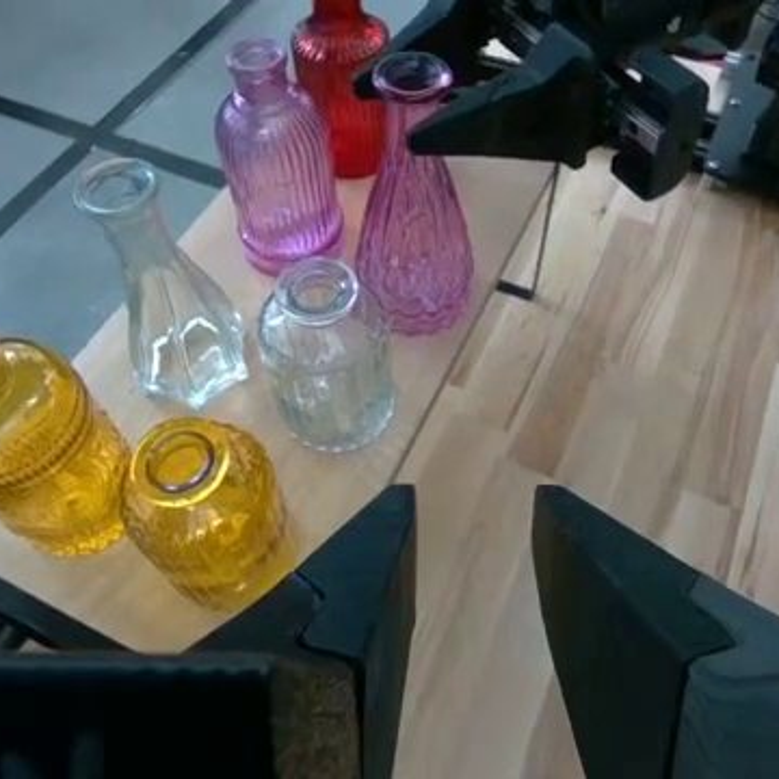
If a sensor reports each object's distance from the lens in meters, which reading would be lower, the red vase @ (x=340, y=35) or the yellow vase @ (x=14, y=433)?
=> the yellow vase
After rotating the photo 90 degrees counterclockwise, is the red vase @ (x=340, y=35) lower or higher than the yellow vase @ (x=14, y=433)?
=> higher
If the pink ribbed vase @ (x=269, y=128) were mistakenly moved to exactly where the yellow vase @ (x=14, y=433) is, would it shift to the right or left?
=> left
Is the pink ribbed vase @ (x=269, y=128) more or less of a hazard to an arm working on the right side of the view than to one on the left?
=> less
